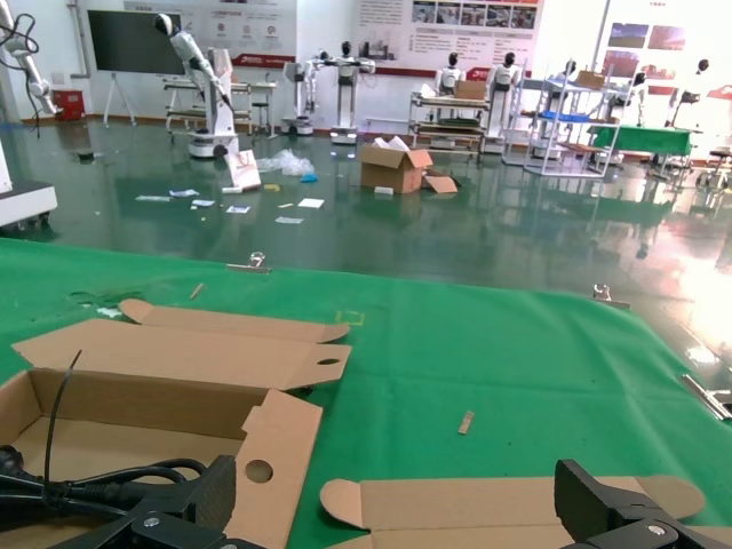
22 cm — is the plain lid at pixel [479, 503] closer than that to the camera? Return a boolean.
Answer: False
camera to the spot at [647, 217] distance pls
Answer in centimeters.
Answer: 391.6 cm.
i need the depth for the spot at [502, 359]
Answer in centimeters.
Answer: 55.8 cm.
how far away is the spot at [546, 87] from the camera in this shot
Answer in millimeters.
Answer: 4878 mm.
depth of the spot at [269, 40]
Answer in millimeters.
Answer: 5461 mm.
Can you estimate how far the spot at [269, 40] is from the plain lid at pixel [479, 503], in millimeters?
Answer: 6107 mm.
